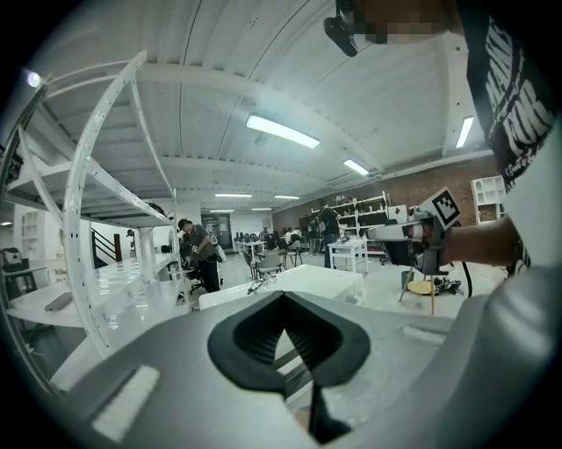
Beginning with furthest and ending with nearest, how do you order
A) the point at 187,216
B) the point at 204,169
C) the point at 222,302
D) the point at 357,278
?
the point at 187,216 → the point at 204,169 → the point at 357,278 → the point at 222,302

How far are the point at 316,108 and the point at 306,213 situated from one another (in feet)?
12.494

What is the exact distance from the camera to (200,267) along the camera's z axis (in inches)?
88.31

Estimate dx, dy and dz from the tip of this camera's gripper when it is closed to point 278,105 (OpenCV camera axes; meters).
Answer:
(-0.059, -1.723, 1.340)

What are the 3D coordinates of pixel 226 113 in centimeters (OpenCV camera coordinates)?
(-79.1, -160.9, 146.1)

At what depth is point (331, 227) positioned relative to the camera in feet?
9.170

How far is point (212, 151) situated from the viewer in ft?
7.517

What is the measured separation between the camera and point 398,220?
9.769ft

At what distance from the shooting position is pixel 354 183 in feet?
14.074

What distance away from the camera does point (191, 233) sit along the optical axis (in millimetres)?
2163

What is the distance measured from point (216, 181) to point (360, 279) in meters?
4.306

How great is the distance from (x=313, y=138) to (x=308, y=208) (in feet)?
11.236

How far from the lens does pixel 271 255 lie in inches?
95.99

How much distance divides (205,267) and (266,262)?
116.0 cm

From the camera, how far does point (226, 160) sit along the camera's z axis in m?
2.726

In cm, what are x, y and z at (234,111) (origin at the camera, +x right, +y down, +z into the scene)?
(-67.1, -161.7, 145.8)

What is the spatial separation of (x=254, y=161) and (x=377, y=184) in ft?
12.993

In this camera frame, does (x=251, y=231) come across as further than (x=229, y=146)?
Yes

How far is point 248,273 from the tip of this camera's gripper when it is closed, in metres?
3.928

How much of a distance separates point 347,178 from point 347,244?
272.6 cm

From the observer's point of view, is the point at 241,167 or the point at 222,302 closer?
the point at 222,302

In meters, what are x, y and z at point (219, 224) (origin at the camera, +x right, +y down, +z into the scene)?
(-2.515, -0.078, 4.941)

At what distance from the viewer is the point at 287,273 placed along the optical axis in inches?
18.77

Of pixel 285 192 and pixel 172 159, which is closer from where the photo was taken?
pixel 172 159

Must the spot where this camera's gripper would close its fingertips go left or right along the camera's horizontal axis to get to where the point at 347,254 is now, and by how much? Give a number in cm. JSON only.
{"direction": "right", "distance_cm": 126.4}

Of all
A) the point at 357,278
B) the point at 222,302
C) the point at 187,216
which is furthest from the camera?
the point at 187,216

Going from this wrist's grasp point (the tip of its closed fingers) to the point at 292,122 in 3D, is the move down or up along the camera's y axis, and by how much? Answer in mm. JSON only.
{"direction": "up", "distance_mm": 1733}
